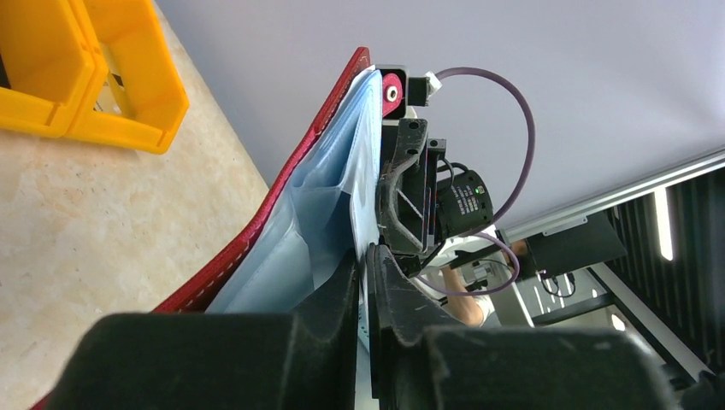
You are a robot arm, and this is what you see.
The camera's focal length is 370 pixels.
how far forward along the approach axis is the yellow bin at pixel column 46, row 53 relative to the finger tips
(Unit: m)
About 0.204 meters.

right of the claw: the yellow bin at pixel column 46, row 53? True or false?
False.

